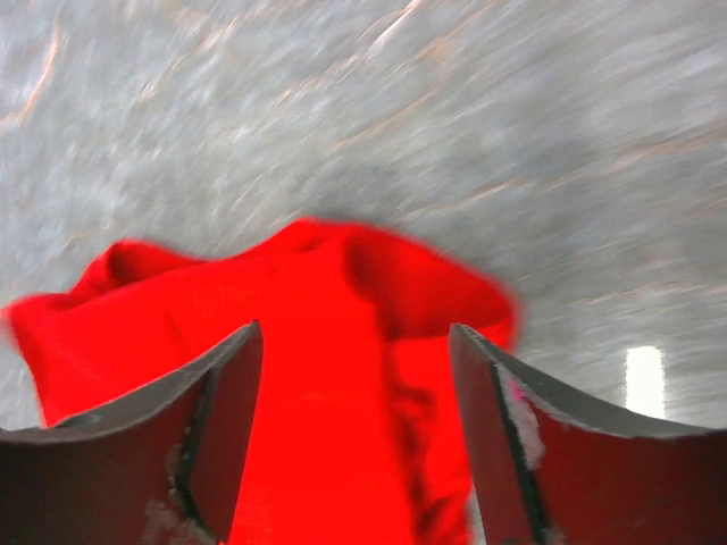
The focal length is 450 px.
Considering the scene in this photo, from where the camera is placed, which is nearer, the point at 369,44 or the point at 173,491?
the point at 173,491

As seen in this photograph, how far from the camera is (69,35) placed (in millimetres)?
319

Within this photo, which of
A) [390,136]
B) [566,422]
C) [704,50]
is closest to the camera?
[566,422]

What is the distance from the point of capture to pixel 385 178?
22.1 centimetres

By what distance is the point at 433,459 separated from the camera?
0.635ft

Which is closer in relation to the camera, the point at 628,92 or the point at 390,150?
the point at 628,92

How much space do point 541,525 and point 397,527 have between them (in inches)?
5.57

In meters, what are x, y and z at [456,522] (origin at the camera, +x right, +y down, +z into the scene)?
(0.042, 0.111, 0.196)

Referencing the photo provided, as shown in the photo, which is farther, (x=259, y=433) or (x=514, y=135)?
(x=259, y=433)

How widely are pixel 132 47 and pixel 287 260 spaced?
0.202 meters

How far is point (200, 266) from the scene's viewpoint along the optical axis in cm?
23.8

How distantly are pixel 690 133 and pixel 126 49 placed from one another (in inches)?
12.80

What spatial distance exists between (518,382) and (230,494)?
0.077 m

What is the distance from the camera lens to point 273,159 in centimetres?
24.8

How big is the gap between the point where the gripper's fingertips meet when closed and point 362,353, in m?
0.050

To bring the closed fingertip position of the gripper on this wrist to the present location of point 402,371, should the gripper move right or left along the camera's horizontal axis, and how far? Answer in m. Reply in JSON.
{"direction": "right", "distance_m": 0.020}

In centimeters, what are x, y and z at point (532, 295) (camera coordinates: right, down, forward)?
(7.5, 1.0, 19.4)

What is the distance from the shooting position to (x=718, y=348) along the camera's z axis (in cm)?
16.7

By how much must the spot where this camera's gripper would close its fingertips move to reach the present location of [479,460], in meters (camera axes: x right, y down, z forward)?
(0.033, 0.029, -0.032)

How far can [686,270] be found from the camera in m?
0.170

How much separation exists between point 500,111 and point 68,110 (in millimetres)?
308

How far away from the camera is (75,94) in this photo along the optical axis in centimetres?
31.9

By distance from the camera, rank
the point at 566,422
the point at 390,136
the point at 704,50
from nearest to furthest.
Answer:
1. the point at 566,422
2. the point at 704,50
3. the point at 390,136

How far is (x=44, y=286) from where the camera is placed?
34.2cm

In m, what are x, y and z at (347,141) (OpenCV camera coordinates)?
(-0.007, -0.068, 0.229)

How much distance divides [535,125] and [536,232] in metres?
0.046

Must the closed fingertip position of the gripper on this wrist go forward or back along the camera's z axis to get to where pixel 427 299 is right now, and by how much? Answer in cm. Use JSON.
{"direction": "forward", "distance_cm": 5.3}
